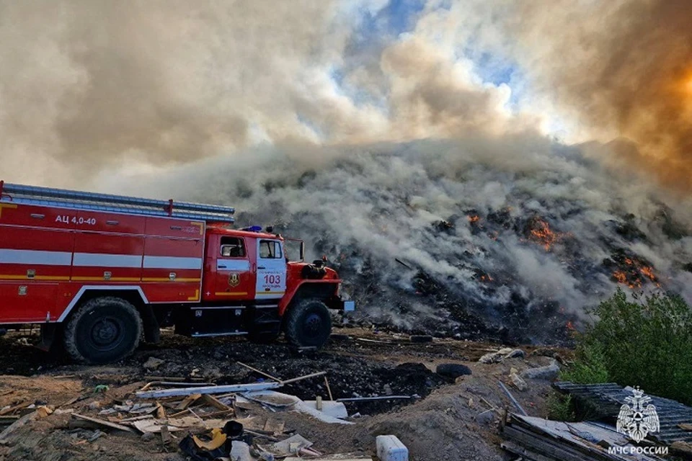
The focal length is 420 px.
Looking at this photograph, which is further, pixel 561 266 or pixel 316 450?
pixel 561 266

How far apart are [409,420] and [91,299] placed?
688 centimetres

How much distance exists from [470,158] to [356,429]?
105 feet

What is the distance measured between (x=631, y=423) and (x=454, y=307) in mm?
11403

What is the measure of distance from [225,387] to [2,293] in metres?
4.48

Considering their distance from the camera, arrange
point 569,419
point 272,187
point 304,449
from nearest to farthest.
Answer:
point 304,449, point 569,419, point 272,187

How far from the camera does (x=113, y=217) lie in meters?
8.74

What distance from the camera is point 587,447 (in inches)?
177

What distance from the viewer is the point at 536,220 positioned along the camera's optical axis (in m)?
26.0

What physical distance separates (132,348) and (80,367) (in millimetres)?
1030

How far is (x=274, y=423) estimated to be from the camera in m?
5.28

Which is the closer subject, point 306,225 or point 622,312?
point 622,312

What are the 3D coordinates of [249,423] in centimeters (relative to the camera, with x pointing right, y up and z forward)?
(-120, -239, 524)

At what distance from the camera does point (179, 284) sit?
31.4ft

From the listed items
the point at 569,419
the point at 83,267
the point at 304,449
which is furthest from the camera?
the point at 83,267

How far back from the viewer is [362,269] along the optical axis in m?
19.3

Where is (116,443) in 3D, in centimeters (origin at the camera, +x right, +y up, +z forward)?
(-235, -218, 434)

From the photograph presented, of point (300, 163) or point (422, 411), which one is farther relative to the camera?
point (300, 163)

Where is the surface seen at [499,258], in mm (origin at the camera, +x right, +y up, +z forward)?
(7899, -1431, 21828)

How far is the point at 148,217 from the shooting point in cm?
923

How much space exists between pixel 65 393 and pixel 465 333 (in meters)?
12.9

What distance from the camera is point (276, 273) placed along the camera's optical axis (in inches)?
435

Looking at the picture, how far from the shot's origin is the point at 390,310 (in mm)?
16906
